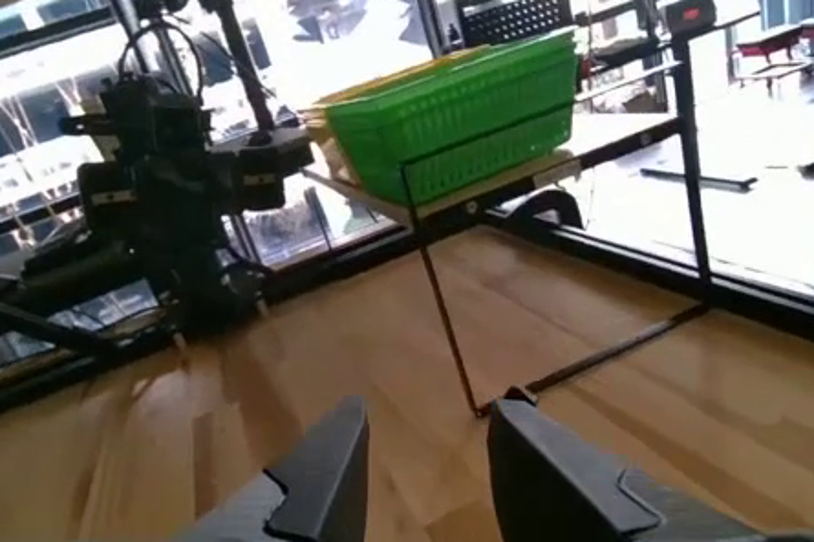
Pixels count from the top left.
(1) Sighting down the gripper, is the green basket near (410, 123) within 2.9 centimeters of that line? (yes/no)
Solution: No.
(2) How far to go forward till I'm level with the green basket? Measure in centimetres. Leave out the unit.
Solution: 27.3
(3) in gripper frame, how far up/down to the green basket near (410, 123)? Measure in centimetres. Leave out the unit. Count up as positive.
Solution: 3.9
